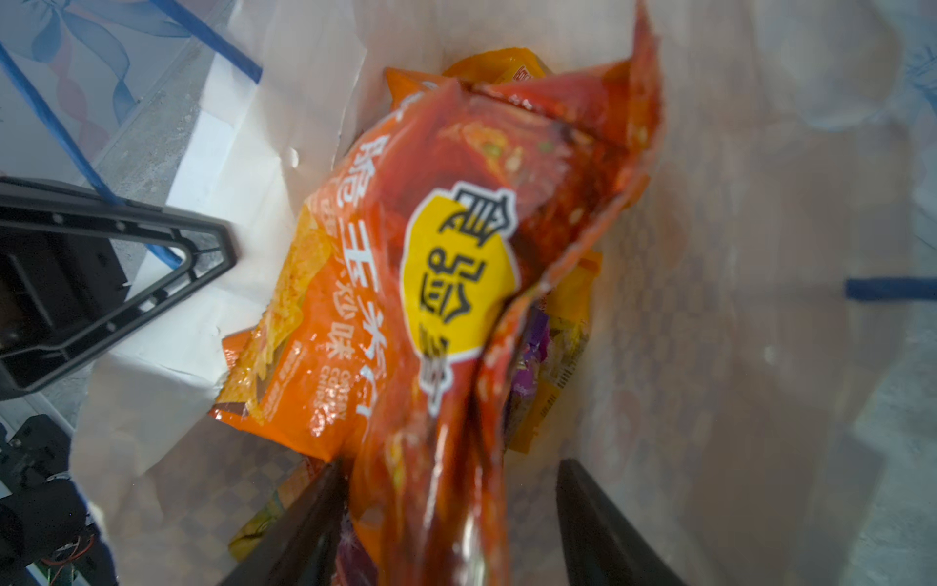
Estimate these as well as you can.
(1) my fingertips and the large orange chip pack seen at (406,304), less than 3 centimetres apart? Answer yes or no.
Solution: no
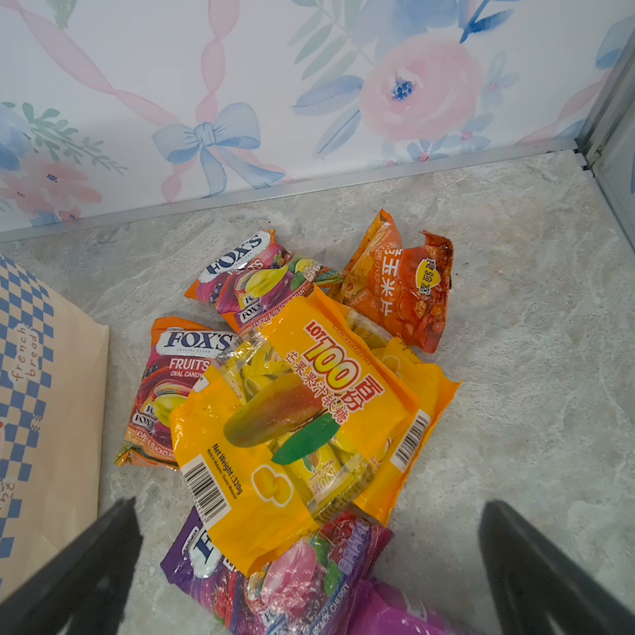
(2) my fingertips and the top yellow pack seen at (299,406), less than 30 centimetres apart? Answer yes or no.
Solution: yes
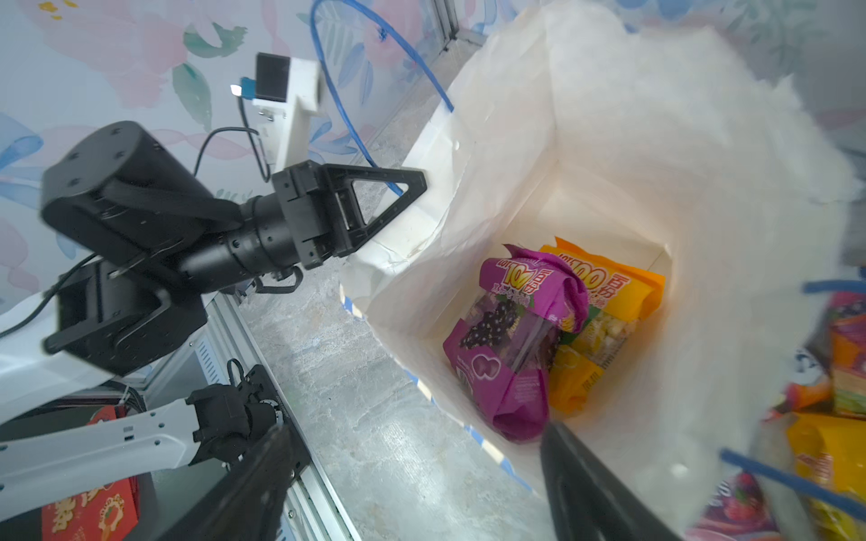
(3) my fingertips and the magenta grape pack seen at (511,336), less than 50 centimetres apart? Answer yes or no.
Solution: yes
